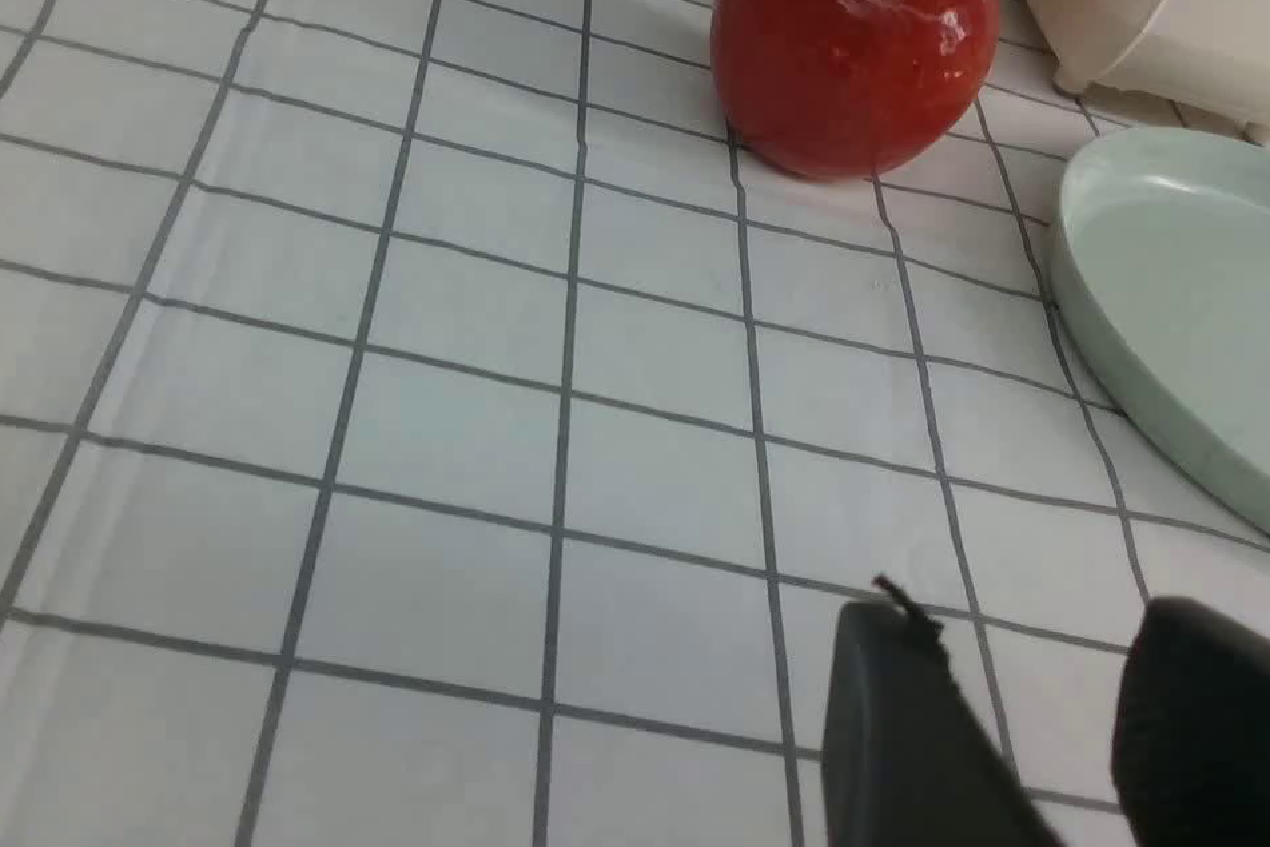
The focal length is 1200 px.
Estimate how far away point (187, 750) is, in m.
0.188
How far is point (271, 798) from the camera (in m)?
0.187
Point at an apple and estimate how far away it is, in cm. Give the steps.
Pixel: (850, 34)
Edges: (712, 34), (998, 34)
Span in pixels = 998 - 712 = 286 px
True span ~ 7.6 cm
Distance from the camera = focal length * true span / span in pixels = 1200 * 7.6 / 286 = 31.9 cm
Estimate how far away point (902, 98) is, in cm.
31.9
